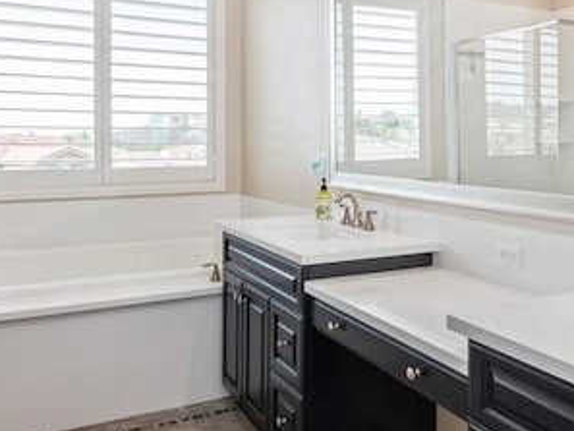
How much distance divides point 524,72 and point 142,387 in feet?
7.38

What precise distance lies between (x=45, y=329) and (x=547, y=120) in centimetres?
229

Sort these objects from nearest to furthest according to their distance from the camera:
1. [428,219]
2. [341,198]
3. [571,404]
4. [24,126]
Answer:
[571,404], [428,219], [341,198], [24,126]

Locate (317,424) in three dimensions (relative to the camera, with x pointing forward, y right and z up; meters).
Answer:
(2.33, 0.12, -0.72)

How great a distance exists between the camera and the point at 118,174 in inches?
164

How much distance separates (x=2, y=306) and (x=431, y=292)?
1891 millimetres

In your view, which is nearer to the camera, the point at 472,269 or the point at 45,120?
the point at 472,269

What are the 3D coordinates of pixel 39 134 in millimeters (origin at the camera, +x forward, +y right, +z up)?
(3944, -1453, 499)

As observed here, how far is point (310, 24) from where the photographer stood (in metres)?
3.33

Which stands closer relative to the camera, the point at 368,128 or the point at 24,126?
the point at 368,128

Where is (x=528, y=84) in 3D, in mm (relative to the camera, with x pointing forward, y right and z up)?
(1982, 796, 431)

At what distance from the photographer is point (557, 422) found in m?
1.17

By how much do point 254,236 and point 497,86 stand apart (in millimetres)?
1188

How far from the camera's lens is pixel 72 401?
3.06m

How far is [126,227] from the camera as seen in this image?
421cm

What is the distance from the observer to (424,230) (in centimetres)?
254

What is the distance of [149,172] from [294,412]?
2267mm

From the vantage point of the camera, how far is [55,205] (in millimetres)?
4040

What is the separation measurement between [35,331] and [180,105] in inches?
71.8

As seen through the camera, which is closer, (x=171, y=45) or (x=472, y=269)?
(x=472, y=269)

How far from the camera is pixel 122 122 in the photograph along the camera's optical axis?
413cm

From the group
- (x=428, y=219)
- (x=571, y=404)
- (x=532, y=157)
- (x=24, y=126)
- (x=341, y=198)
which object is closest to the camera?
(x=571, y=404)

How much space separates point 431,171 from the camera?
248 centimetres
